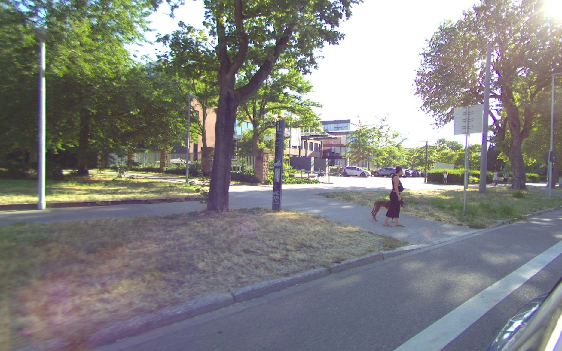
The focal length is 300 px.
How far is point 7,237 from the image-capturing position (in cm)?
492

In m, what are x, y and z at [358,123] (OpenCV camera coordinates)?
(13.03, -8.42, 49.93)

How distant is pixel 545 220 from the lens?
34.2 feet

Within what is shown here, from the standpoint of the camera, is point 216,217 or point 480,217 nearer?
point 216,217

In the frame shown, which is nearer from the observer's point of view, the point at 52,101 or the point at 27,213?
the point at 27,213

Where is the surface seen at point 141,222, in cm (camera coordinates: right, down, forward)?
(-298, 97, 636)

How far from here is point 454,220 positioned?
9390 millimetres

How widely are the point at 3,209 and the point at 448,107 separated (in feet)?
104

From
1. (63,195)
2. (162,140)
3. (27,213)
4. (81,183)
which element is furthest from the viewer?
(162,140)

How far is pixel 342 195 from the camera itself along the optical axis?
545 inches

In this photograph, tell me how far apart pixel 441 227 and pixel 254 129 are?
550 inches

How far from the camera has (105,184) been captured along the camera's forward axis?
42.4ft

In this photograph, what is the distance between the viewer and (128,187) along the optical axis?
12.3 m

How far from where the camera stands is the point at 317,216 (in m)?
8.50

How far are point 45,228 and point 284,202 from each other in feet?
23.6

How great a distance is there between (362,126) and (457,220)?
140ft

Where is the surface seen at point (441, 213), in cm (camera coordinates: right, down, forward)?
(578, 130, 1081)

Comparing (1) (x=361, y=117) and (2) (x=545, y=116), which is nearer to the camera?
(2) (x=545, y=116)

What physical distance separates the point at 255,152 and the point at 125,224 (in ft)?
49.7

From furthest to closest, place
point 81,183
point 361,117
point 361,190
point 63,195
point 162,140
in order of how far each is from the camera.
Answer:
point 361,117 > point 162,140 > point 361,190 > point 81,183 > point 63,195

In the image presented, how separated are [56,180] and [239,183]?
8.85 metres

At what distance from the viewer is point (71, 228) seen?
18.7 feet

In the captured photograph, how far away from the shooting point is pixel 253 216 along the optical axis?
770 centimetres
